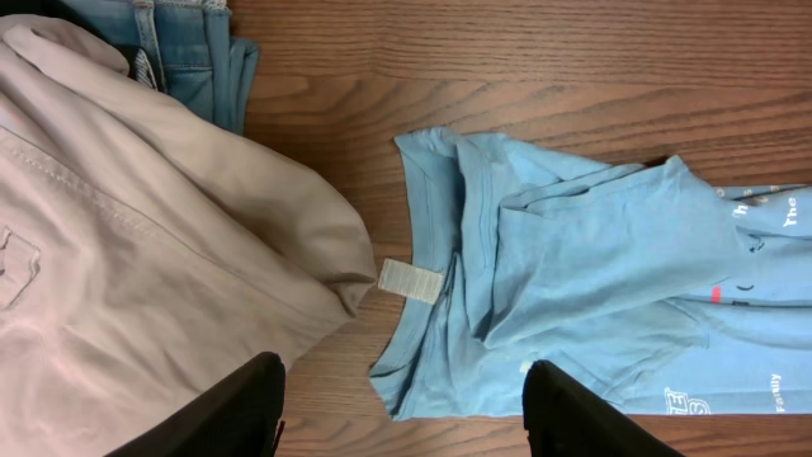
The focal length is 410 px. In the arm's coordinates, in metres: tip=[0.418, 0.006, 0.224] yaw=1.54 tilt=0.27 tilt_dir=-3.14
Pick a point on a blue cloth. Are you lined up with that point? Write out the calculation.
Blue cloth: at (627, 271)
Spot straight below the gripper: (409, 218)
Gap right in the picture: about 0.172 m
Gap up in the picture: about -0.040 m
Picture right, in the arm's axes = (cos(yaw), sin(yaw)) = (cos(1.54), sin(1.54)) = (0.031, 1.000)
Picture up, in the arm's axes = (-sin(yaw), cos(yaw)) = (-1.000, 0.031)
Move = gap right * picture right + gap up * picture up = 0.172 * (0.031, 1.000) + (-0.040) * (-1.000, 0.031) = (0.045, 0.171) m
Goal = tip + move = (0.418, 0.006) + (0.045, 0.171) = (0.463, 0.177) m
Length of the move = sqrt(0.045^2 + 0.171^2) = 0.177 m
Lined up (within 0.02 m)? 0.177 >= 0.02, so no
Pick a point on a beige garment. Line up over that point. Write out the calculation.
Beige garment: at (187, 264)
Spot straight below the gripper: (409, 218)
Gap right in the picture: about -0.124 m
Gap up in the picture: about -0.011 m
Picture right, in the arm's axes = (cos(yaw), sin(yaw)) = (cos(1.54), sin(1.54)) = (0.031, 1.000)
Picture up, in the arm's axes = (-sin(yaw), cos(yaw)) = (-1.000, 0.031)
Move = gap right * picture right + gap up * picture up = -0.124 * (0.031, 1.000) + (-0.011) * (-1.000, 0.031) = (0.007, -0.124) m
Goal = tip + move = (0.418, 0.006) + (0.007, -0.124) = (0.425, -0.118) m
Length of the move = sqrt(0.007^2 + (-0.124)^2) = 0.124 m
Lined up to begin with (within 0.02 m)? 0.124 >= 0.02, so no
